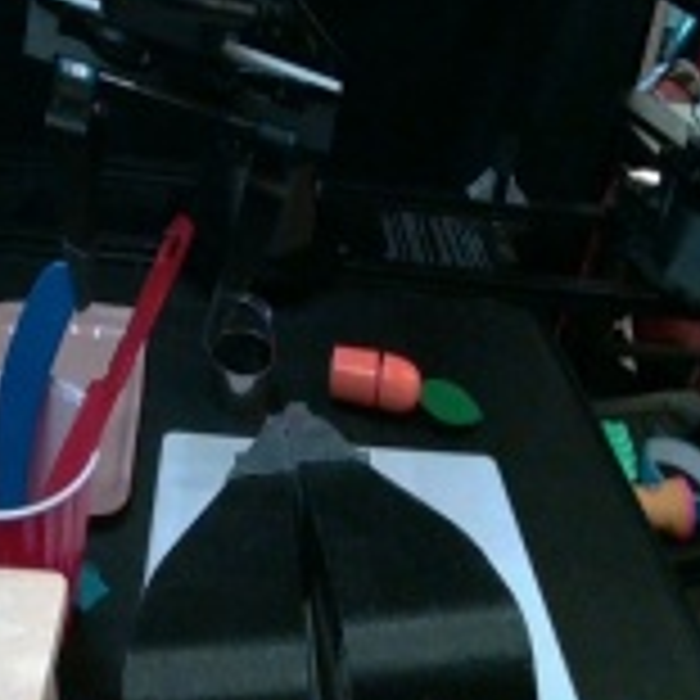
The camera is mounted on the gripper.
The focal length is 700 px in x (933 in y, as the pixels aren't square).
**Compare the depth of the spot at 363,56 and the spot at 304,110; which is closer to the camera?**
the spot at 304,110

**Camera-to-spot at 228,92 range?**
0.313 m

**As seen in the photo, which lies farther from the camera: the spot at 593,182 or the spot at 155,101?**
the spot at 593,182

**The spot at 182,60 — depth?**
0.298 m

**How far would I have to move to get from the spot at 182,60 to the spot at 74,74 in a straight line?**
0.048 m

**How far from the camera would you say the spot at 74,74 is?**
0.294 m

